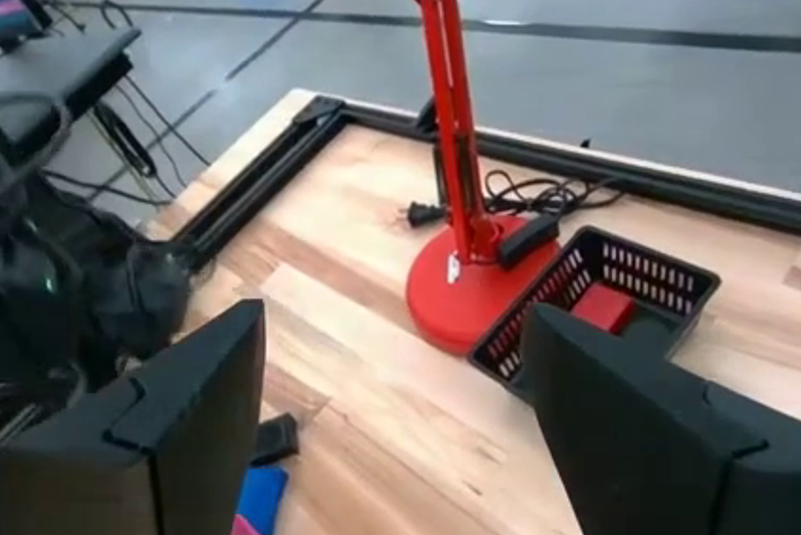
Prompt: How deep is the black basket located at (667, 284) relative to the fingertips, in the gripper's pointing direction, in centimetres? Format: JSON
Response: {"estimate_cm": 32.7}

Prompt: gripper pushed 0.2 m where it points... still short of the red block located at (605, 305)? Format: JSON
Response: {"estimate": true}

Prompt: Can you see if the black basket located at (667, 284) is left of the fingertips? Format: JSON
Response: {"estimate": false}

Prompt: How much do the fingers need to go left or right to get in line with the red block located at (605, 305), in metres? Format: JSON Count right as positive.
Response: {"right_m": 0.202}

